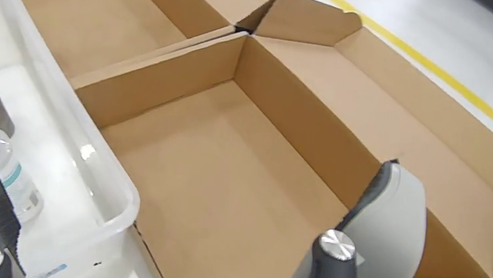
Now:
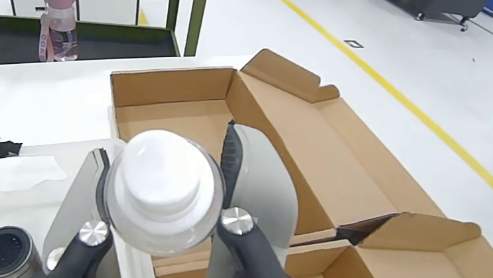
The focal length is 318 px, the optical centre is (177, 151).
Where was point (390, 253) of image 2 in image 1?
[287, 42]
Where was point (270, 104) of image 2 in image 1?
out of view
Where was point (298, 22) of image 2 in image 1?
out of view
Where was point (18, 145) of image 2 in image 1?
out of view
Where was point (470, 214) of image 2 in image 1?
hidden
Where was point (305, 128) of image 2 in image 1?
out of view
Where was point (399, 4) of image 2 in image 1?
out of view
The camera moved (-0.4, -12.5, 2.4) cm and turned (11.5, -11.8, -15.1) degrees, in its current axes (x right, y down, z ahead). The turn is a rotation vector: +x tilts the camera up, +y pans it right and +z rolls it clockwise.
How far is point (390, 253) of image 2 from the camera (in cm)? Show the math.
Same point in image 1: (287, 42)
Lens distortion: too large to triangulate
Depth ≈ 34.5 cm
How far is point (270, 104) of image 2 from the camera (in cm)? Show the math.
Same point in image 1: out of view, so can't triangulate
Depth ≈ 49.6 cm
